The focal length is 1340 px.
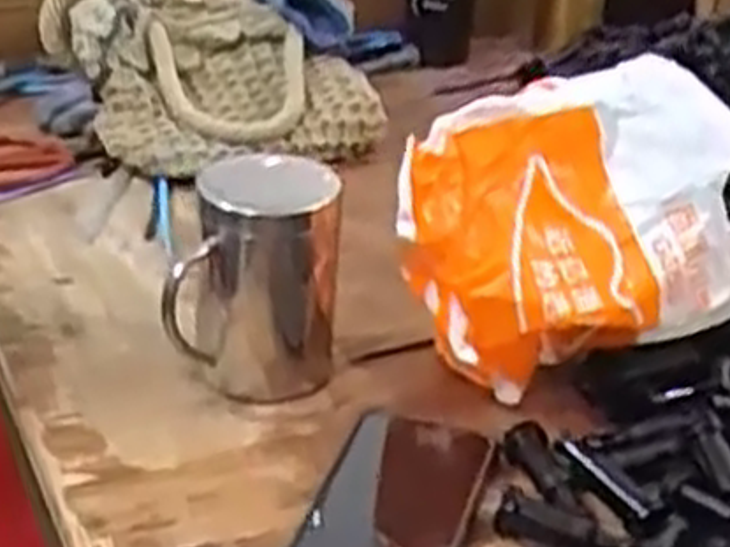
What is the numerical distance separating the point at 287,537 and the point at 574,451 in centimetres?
15.8

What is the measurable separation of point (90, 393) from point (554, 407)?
0.843 feet

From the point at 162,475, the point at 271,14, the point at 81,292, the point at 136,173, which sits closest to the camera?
the point at 162,475

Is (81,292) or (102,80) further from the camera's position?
(102,80)

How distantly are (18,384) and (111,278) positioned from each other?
0.432ft

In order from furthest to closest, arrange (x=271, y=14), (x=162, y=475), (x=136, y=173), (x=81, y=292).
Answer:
(x=271, y=14) > (x=136, y=173) > (x=81, y=292) > (x=162, y=475)

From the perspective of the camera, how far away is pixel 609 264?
71.0 cm

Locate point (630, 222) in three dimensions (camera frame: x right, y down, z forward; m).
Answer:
(0.134, -0.026, 0.697)

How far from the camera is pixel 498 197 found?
0.697 m

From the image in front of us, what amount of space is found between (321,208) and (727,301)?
219mm

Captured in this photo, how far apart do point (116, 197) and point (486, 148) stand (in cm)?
34.0

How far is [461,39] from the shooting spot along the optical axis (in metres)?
1.264

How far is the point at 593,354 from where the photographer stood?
2.534 feet

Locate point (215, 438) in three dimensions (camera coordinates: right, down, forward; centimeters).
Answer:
(-7.9, 8.7, 70.2)

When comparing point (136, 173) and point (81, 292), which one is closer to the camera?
point (81, 292)

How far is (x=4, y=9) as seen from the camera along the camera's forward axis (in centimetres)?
105.9

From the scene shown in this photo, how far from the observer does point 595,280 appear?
704 mm

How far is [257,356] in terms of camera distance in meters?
0.750

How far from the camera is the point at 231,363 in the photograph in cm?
73.4

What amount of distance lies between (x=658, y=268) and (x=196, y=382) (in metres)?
0.254

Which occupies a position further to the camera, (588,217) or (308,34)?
(308,34)

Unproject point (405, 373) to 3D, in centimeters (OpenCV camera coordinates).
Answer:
(2.3, 5.8, 78.3)

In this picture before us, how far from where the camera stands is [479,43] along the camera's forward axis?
1277mm
